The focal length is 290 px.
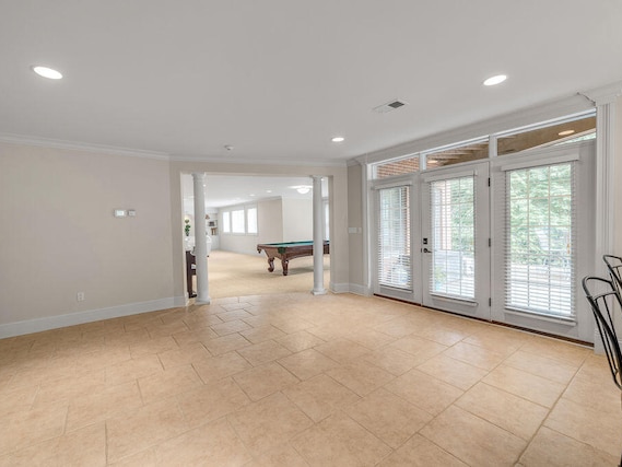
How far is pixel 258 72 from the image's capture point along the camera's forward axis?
85.0 inches

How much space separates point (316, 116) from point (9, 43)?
7.75 ft

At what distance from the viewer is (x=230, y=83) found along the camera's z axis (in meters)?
2.30

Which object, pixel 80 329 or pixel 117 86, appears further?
pixel 80 329

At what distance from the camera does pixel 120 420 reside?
74.5 inches

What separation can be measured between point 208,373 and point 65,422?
3.22 feet

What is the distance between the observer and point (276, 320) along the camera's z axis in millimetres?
3875

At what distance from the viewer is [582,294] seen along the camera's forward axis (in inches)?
118

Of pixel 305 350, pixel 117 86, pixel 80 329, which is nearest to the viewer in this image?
pixel 117 86

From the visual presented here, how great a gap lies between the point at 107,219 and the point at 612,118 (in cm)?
574

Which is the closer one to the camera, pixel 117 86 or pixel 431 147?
pixel 117 86

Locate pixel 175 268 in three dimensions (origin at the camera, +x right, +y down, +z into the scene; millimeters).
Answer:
(-2184, 560, 4562)

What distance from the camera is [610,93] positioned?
2.68 metres

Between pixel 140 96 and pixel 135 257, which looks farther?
pixel 135 257

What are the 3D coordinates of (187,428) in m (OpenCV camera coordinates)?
(-0.79, 1.24, 1.82)

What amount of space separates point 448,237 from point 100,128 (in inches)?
177

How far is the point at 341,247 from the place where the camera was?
5.45 metres

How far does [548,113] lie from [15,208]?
604 cm

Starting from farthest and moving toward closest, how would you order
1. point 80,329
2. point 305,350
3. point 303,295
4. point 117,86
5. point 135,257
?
point 303,295, point 135,257, point 80,329, point 305,350, point 117,86

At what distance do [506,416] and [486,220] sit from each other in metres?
2.29

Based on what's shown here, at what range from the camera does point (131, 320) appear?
153 inches

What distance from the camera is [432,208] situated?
420 centimetres

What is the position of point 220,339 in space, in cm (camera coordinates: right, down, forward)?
(-103, 120, 325)
